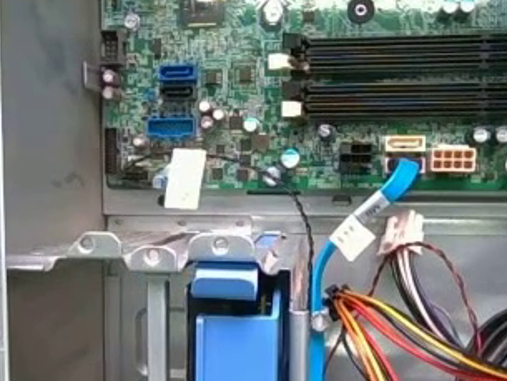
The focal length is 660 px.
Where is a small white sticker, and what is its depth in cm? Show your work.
Location: (190, 162)
Endpoints: (181, 209), (189, 151)
Size in the image = sqrt((189 - 181)^2 + (209 - 151)^2) = 59 px
Actual size ≈ 2.3 cm
Distance = focal length * actual size / size in the image = 660 * 2.3 / 59 = 25.7 cm
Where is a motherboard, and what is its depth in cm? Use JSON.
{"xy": [329, 12], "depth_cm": 29.3}
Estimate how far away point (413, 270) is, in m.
0.287
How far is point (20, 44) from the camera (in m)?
0.237
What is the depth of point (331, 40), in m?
0.289
